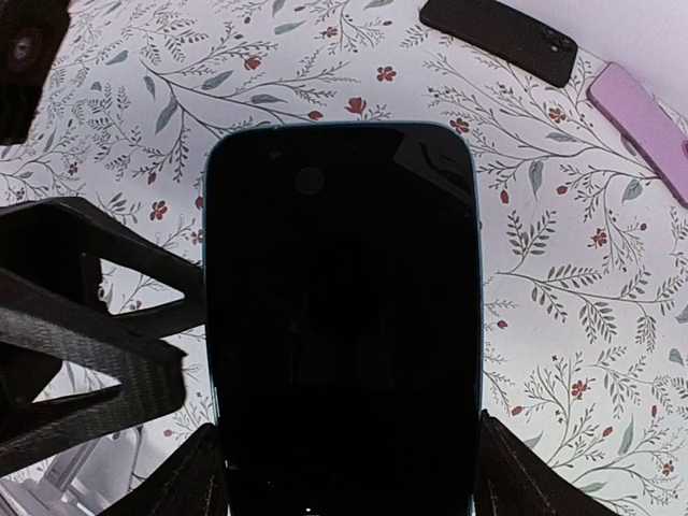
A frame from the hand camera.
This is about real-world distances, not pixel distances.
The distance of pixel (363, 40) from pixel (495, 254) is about 20.9cm.
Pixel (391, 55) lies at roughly 27.5cm from the camera.
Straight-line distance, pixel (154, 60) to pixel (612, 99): 43.7cm.
